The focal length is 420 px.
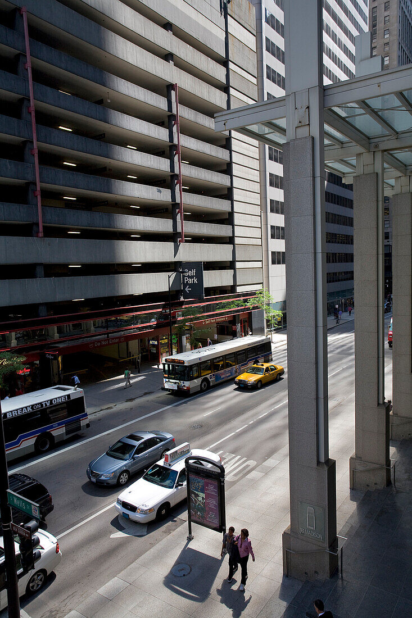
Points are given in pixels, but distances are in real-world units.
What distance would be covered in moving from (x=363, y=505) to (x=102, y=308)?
2672 cm

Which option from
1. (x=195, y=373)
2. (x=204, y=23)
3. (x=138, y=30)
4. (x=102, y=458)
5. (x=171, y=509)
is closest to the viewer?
(x=171, y=509)

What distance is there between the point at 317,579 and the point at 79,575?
5954mm

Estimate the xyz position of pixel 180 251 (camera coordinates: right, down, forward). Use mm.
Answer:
(-2301, -5190, 38375)

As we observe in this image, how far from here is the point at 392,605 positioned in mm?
8617

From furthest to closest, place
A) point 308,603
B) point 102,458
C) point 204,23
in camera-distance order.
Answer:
1. point 204,23
2. point 102,458
3. point 308,603

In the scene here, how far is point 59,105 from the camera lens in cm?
2814

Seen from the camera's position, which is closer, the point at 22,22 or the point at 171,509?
the point at 171,509

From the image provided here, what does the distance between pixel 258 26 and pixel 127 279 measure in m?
37.6

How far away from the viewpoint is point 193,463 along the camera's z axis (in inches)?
466

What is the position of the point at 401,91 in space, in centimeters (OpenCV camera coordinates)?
(409, -455, 881)

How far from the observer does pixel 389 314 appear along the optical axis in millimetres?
66062

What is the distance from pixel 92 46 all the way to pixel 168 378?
79.1 feet

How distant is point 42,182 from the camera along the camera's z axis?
89.9ft

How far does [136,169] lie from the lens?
35.5m

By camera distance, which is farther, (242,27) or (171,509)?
(242,27)

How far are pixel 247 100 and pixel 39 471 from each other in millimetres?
45595

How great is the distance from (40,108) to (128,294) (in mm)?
14977

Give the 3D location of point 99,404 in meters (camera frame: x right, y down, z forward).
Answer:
(-6.66, 5.97, 26.30)

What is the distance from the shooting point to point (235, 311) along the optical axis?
46.3 m

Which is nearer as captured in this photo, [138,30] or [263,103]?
[263,103]

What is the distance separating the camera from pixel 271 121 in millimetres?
10453

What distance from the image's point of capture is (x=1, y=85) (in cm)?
2473
